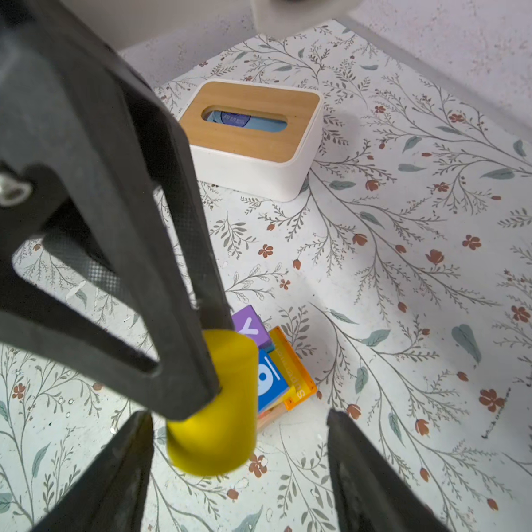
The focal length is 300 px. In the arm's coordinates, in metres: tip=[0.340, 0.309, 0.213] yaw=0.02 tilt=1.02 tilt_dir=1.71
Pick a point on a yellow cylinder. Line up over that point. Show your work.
Yellow cylinder: at (212, 440)
Where the gripper would land: (237, 427)
Error right in the image ≈ -0.004 m
Error up in the image ≈ -0.003 m
Image right, in the arm's axes = (cos(yaw), sin(yaw)) = (cos(0.02), sin(0.02)) = (1.000, 0.020)
Image up, in the arm's axes = (-sin(yaw), cos(yaw)) = (-0.020, 1.000)
Move = error right · image right + error up · image up = -0.004 · (1.000, 0.020) + (-0.003) · (-0.020, 1.000) = (-0.004, -0.003) m
Target = tip + move = (0.340, 0.309) + (-0.004, -0.003) = (0.336, 0.306) m
Distance to move = √((-0.004)² + (-0.003)²) = 0.005 m
Lined up to begin with (within 0.02 m)? 0.005 < 0.02, so yes
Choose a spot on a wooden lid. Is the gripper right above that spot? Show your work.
Wooden lid: at (256, 100)
Where the gripper would land: (237, 427)
Error right in the image ≈ 0.002 m
Error up in the image ≈ 0.354 m
Image right, in the arm's axes = (cos(yaw), sin(yaw)) = (cos(0.02), sin(0.02)) = (1.000, 0.020)
Image up, in the arm's axes = (-sin(yaw), cos(yaw)) = (-0.020, 1.000)
Move = error right · image right + error up · image up = 0.002 · (1.000, 0.020) + 0.354 · (-0.020, 1.000) = (-0.005, 0.354) m
Target = tip + move = (0.340, 0.309) + (-0.005, 0.354) = (0.335, 0.663) m
Distance to move = √((-0.005)² + 0.354²) = 0.354 m
Lined up (within 0.02 m)? 0.354 ≥ 0.02, so no
